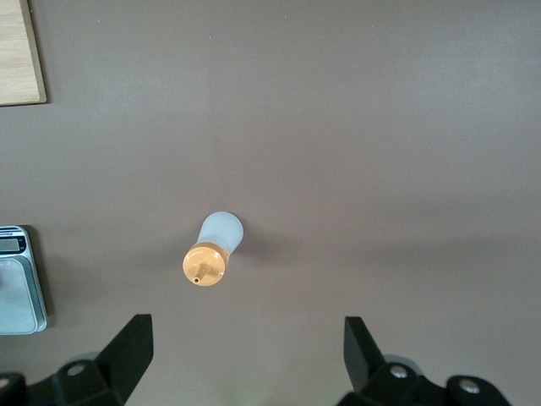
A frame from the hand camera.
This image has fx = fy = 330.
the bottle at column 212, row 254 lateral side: Left.
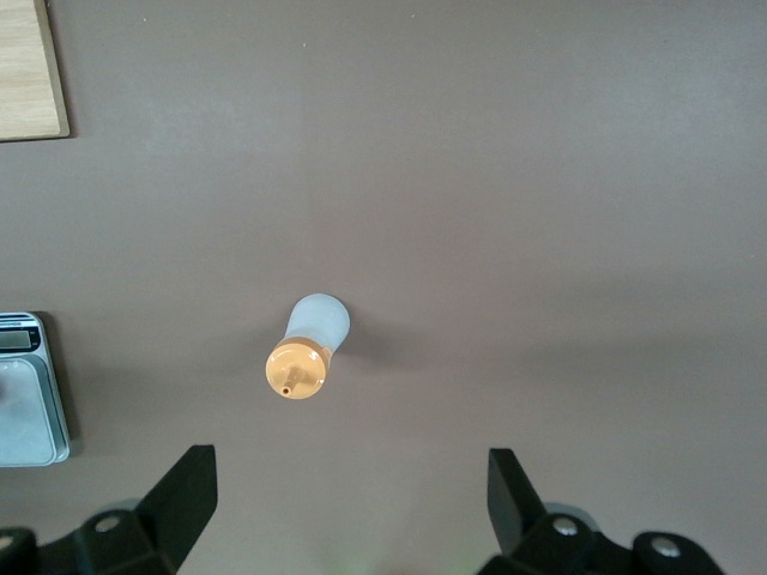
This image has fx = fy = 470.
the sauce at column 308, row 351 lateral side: Left.
